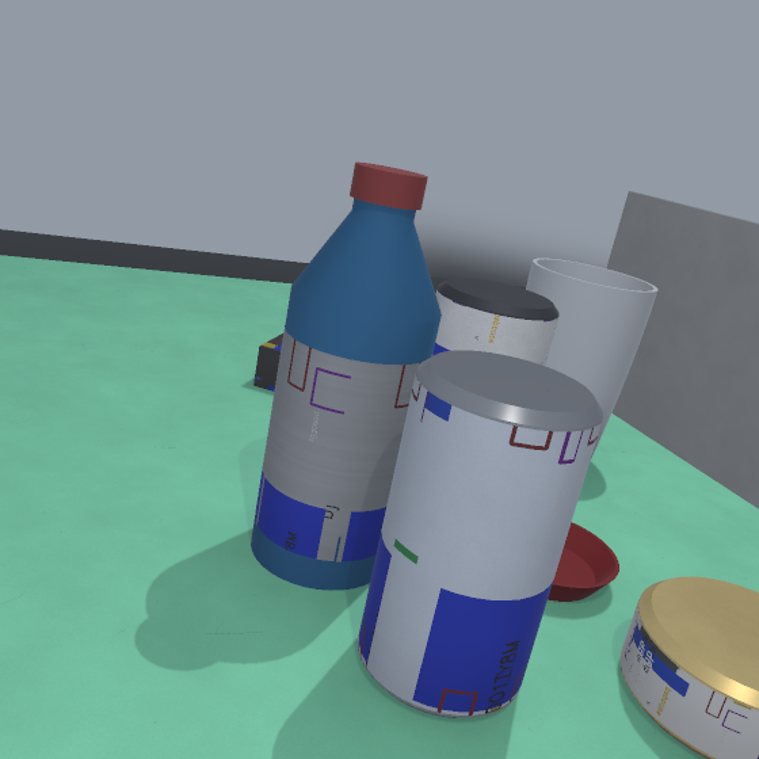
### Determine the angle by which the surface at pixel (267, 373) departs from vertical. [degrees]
approx. 0°

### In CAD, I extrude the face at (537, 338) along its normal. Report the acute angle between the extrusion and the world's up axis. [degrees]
approx. 90°

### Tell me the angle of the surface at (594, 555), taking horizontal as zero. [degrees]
approx. 58°

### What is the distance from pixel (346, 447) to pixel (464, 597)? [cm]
approx. 8.5 cm

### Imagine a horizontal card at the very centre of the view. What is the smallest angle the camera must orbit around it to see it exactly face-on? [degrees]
approx. 71°

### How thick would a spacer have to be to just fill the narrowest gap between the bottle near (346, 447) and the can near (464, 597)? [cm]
approx. 2.1 cm

